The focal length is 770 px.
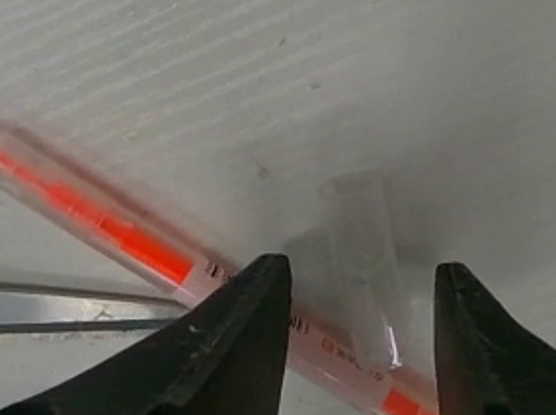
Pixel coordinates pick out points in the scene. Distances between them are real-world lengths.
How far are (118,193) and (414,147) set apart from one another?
57 millimetres

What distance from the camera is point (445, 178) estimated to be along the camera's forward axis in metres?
0.145

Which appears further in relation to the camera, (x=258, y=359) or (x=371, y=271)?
(x=371, y=271)

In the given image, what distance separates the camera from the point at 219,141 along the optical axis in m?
0.146

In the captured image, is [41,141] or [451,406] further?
[41,141]

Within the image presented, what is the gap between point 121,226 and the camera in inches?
5.90

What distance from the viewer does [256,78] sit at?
0.140 metres

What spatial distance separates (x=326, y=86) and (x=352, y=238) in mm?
31

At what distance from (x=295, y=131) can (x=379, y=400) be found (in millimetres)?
60

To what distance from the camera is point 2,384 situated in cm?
17.2

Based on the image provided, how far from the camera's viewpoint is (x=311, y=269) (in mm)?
155

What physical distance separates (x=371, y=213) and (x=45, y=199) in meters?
0.061

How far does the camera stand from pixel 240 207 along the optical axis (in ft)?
0.495

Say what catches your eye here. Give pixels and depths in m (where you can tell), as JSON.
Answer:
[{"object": "thin orange pen", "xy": [82, 205], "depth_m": 0.149}, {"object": "clear cap", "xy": [365, 244]}]

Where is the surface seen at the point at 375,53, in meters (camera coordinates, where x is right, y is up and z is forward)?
(0.018, 0.028, 0.136)

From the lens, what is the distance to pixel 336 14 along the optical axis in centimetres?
13.4

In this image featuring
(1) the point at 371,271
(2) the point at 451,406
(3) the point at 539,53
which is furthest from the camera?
(1) the point at 371,271

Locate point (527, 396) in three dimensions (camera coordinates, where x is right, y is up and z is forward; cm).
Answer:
(2.7, -2.0, 8.0)
